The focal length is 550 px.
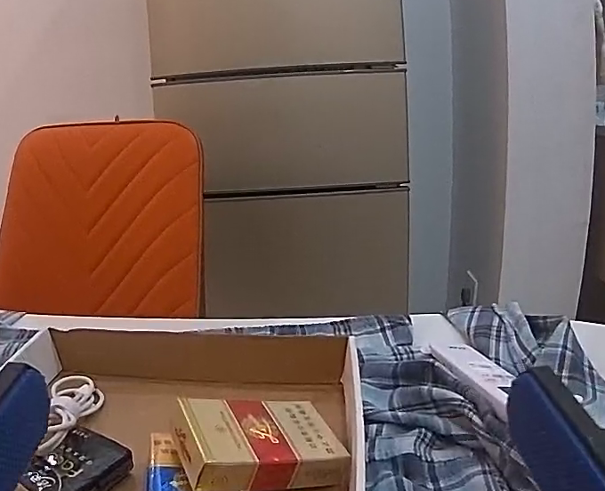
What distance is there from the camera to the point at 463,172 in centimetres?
153.8

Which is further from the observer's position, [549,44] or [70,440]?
[549,44]

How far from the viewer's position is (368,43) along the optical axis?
1038 millimetres

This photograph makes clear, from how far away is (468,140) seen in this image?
58.41 inches

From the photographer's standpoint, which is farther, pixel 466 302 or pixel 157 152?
pixel 466 302

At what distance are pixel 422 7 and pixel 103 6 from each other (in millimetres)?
978

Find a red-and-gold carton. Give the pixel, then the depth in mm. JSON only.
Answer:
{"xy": [263, 445], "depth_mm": 277}

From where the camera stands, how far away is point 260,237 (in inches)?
45.59

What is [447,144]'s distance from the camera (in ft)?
5.430

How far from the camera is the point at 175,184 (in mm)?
664

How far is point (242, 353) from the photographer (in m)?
0.396

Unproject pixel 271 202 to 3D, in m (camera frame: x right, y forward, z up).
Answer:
(-0.064, 1.135, 0.090)

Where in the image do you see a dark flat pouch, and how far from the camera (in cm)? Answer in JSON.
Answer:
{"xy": [81, 467], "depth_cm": 27.4}

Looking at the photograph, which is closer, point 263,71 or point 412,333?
point 412,333

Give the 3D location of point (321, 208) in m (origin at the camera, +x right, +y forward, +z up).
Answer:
(0.040, 1.139, 0.077)

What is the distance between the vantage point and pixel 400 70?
105.8cm

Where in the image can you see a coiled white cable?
(76,400)

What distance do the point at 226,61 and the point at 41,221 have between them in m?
0.513

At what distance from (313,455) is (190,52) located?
94.0cm

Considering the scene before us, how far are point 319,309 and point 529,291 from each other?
0.541m
